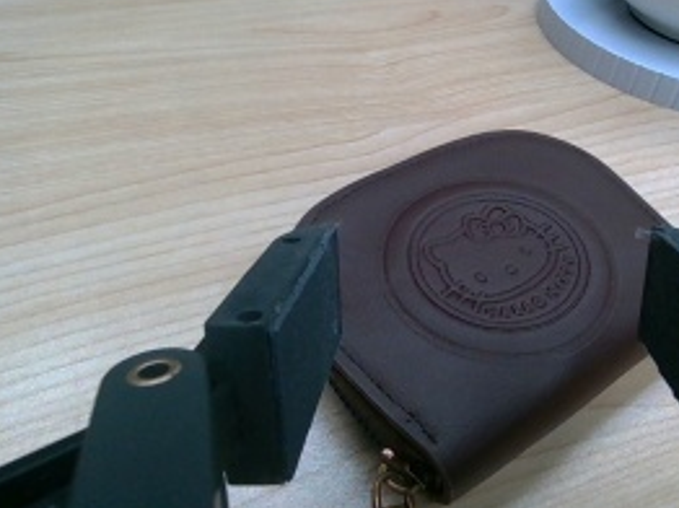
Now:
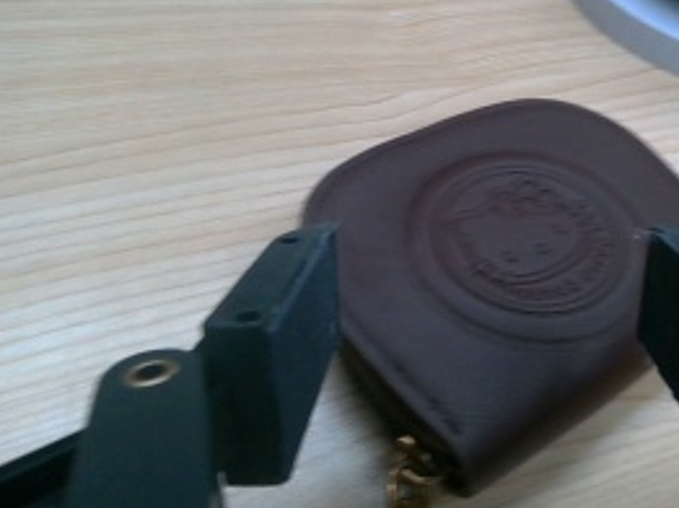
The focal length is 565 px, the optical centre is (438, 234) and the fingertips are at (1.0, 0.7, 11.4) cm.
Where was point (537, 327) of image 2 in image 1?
[507, 342]
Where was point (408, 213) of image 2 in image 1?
[386, 242]
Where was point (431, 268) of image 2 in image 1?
[408, 291]
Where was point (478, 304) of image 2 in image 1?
[451, 323]
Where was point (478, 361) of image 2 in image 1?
[452, 376]
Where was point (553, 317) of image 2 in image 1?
[521, 332]
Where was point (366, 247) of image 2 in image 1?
[348, 273]
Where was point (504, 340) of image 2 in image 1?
[476, 356]
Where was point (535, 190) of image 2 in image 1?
[504, 215]
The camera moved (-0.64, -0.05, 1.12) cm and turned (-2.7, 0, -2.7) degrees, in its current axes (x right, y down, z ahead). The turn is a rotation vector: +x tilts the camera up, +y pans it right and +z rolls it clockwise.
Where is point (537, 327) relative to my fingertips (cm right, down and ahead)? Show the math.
Match in image 1: (507, 342)
Lens distortion: small
Corrected for the turn = (507, 342) rotated by (2.7, 0, 2.7) degrees = (502, 318)
Disparity in x = 502 - 537 = -35 px
Pixels from centre = 502 - 438 = 64 px
Depth = (focal length · move right - pixels from centre · move ahead) / disparity = (565 · (-0.64) - 64 · 1.12) / (-35) = (-361.6 - 71.68) / (-35) = -433.28 / (-35) = 12.4 cm
Right of the camera = (x - centre x) · depth / focal length = (537 - 438) · 12.4 / 565 = 2.2 cm
Down from the camera = (y - centre y) · depth / focal length = (327 - 234) · 12.4 / 565 = 2.0 cm
Offset = (right, down, depth) - fingertips = (2.2, 2.0, 12.4) - (1.0, 0.7, 11.4) = (1.2, 1.3, 1.0) cm
Between the fingers? maybe
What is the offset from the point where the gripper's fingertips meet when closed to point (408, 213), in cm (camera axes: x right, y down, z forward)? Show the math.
Match in image 1: (386, 242)
Lens distortion: small
Corrected for the turn = (386, 242) rotated by (2.7, 0, 2.7) degrees = (386, 213)
Disparity in x = 386 - 408 = -22 px
Pixels from centre = 386 - 438 = -52 px
Depth = (focal length · move right - pixels from centre · move ahead) / disparity = (565 · (-0.64) - (-52) · 1.12) / (-22) = (-361.6 - (-58.24)) / (-22) = -303.36 / (-22) = 13.8 cm
Right of the camera = (x - centre x) · depth / focal length = (408 - 438) · 13.8 / 565 = -0.7 cm
Down from the camera = (y - centre y) · depth / focal length = (213 - 234) · 13.8 / 565 = -0.5 cm
Offset = (right, down, depth) - fingertips = (-0.7, -0.5, 13.8) - (1.0, 0.7, 11.4) = (-1.7, -1.2, 2.4) cm
Between the fingers? no
